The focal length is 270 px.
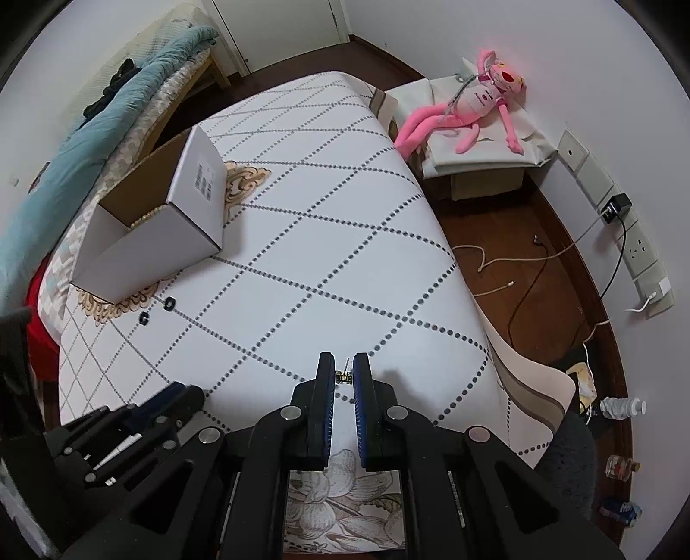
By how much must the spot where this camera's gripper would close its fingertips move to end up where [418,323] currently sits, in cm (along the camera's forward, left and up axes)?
(2.4, -4.3, 1.8)

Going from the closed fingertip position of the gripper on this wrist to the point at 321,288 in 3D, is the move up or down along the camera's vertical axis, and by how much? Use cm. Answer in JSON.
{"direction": "up", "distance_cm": 3.9}

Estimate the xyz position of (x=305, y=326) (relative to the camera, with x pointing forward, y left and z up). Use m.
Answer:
(0.168, 0.024, -0.022)

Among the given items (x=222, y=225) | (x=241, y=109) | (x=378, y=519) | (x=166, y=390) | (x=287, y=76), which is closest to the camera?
(x=378, y=519)

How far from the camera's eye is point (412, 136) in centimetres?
52.5

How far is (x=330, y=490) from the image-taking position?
0.414 feet

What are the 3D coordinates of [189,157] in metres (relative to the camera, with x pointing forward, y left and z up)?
(0.173, 0.128, 0.112)

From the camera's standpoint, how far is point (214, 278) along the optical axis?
20.0 cm

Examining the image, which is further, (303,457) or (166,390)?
(166,390)

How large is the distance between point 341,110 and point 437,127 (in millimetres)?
420

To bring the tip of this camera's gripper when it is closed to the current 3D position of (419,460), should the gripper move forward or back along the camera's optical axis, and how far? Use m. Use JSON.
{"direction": "back", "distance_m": 0.074}

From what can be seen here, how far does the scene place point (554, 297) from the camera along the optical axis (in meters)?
0.52

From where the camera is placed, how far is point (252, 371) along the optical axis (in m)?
0.16

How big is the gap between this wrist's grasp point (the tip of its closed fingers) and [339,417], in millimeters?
39

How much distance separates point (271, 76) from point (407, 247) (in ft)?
6.48

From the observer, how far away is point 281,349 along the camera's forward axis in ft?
0.54

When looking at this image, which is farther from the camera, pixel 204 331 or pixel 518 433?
pixel 204 331

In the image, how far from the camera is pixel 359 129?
23.0 centimetres

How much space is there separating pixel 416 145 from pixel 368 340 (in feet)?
1.79

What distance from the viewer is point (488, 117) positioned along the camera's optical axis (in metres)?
0.51

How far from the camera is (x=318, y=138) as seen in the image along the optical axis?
23.8 centimetres

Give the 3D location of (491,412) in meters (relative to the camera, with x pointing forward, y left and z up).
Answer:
(0.124, -0.085, -0.069)

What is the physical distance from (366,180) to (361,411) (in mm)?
178

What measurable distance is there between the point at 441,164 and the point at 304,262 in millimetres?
463

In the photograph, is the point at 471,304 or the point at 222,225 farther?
the point at 222,225

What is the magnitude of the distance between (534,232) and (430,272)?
655 mm

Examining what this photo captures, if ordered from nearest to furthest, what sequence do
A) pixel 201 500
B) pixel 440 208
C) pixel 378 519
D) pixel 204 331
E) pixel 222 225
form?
pixel 201 500 → pixel 378 519 → pixel 204 331 → pixel 222 225 → pixel 440 208
